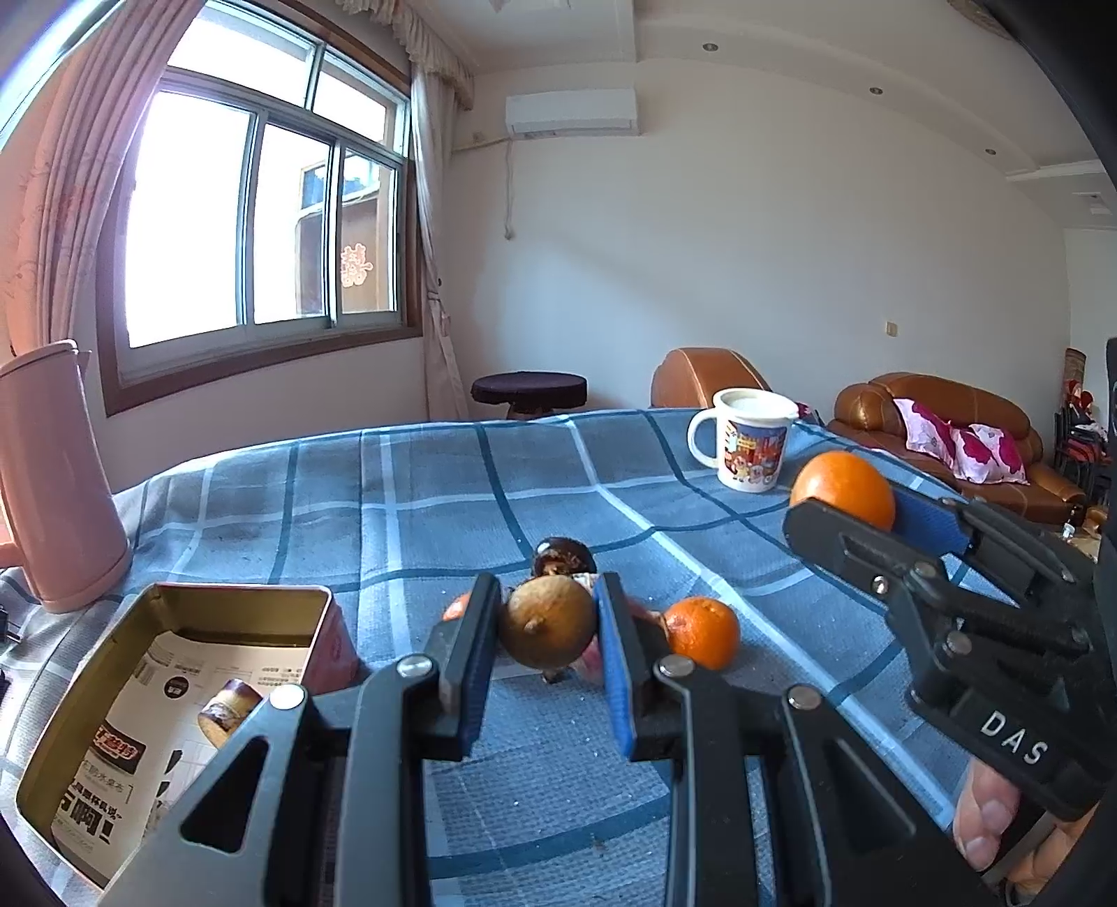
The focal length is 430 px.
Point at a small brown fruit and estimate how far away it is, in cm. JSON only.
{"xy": [546, 623], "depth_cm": 10.2}
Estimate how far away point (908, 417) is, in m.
1.682
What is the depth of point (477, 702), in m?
0.078
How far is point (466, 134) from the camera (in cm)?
201.1
